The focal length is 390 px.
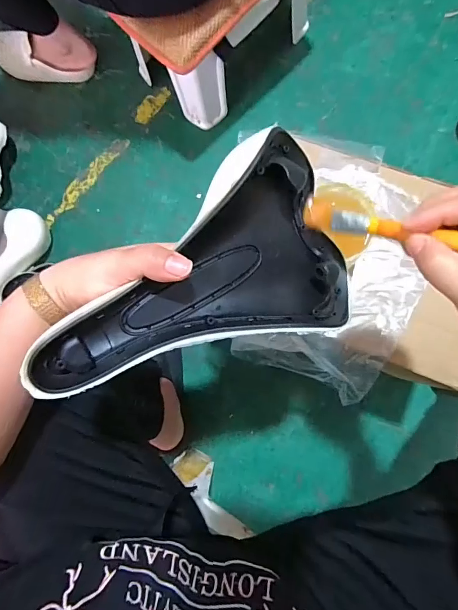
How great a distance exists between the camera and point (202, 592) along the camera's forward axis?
0.26 meters

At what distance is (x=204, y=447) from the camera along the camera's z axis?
0.74 m

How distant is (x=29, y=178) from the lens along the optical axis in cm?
82.8

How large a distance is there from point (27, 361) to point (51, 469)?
6.70 inches

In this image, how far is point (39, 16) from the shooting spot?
27.17 inches

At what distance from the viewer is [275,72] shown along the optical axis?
79.6cm

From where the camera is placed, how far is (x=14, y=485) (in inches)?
13.28

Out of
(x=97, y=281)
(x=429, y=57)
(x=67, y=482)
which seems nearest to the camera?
(x=97, y=281)

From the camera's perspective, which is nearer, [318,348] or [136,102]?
[318,348]

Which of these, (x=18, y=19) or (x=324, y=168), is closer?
(x=324, y=168)

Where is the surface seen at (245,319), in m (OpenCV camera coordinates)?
(0.013, 0.011, 0.297)

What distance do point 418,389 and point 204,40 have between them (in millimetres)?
687

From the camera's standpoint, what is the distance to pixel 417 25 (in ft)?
2.53

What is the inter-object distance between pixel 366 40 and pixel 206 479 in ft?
2.94

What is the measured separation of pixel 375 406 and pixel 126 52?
34.70 inches

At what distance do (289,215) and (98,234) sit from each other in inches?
22.09

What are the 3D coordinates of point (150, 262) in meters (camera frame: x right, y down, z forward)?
(-0.051, -0.027, 0.252)

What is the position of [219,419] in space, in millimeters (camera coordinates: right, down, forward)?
(-18, 218, 739)

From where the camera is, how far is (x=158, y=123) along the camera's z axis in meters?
0.82

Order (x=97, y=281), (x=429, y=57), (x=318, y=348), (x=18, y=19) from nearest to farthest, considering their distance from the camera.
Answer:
1. (x=97, y=281)
2. (x=318, y=348)
3. (x=18, y=19)
4. (x=429, y=57)

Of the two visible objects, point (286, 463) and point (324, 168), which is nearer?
point (324, 168)

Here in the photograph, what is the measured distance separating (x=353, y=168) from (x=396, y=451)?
0.49 m

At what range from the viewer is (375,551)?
372 millimetres
